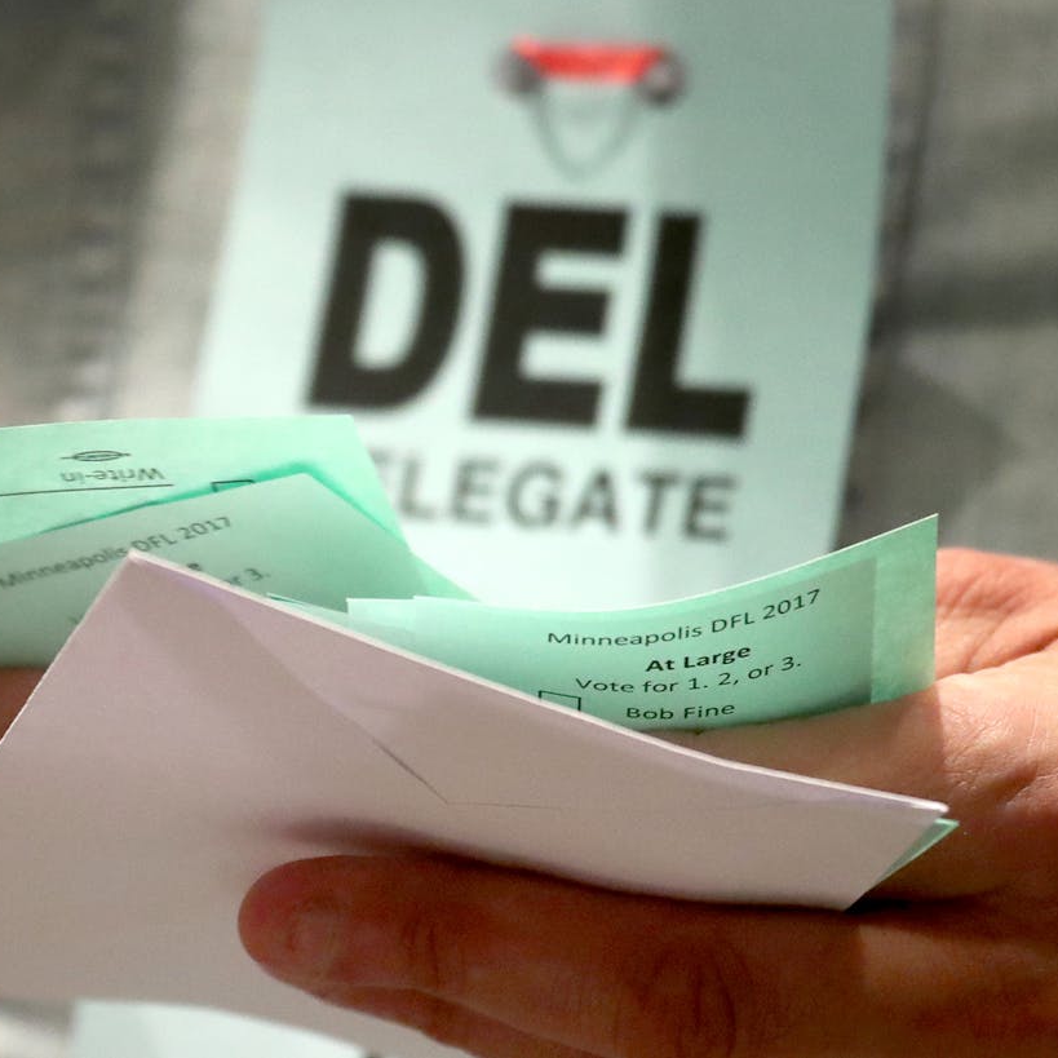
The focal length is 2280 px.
**Which is closest to the camera between the delegate badge and the surface at (560, 656)?**
surface at (560, 656)

**Tell me if the surface at (693, 512) is nearer to the camera than 100 centimetres.**
yes

**Range to the surface at (429, 125)? Measure in centimetres. Number only.**
45.5

**Could you tell me how far apart the delegate badge located at (567, 262) and the surface at (693, 512) really are? Measure in centimetres. Number only.**
5.5

**If you stretched a string from the surface at (560, 656) straight to the surface at (429, 125), how long would it be? Measure in centimetres. Number only.**
19.5

